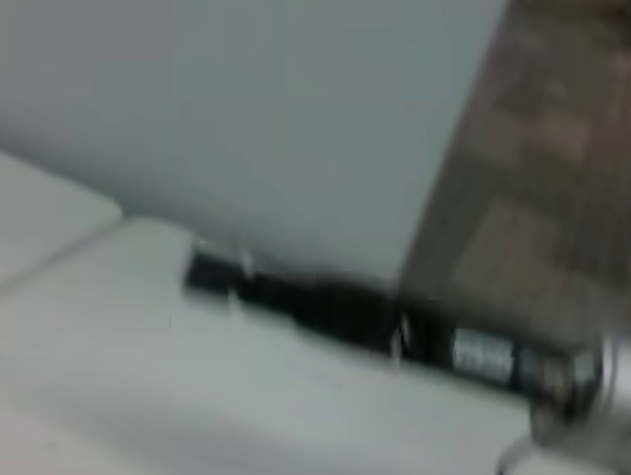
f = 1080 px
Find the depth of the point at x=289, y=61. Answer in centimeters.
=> around 78.5 centimeters
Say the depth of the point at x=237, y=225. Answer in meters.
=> around 0.836 meters
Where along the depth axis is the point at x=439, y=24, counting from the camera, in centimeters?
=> around 75.2 centimeters
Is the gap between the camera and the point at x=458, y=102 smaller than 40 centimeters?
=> no
